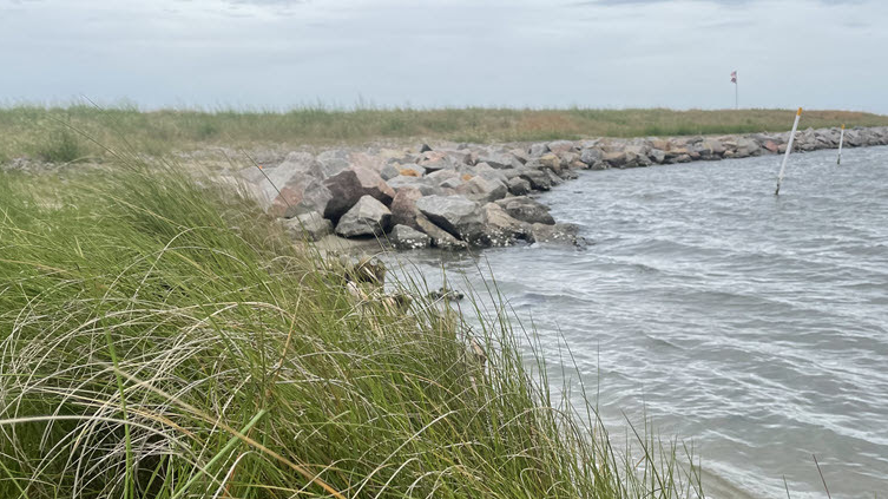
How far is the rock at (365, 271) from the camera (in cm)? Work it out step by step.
Opposite edges: (345, 271), (386, 271)
True size ≈ 19.5 cm
Size in pixels = 386 - 345 = 41 px
Focal length ≈ 780 px
Distance from the camera = focal length · true size / size in pixels = 780 · 19.5 / 41 = 371.0 cm
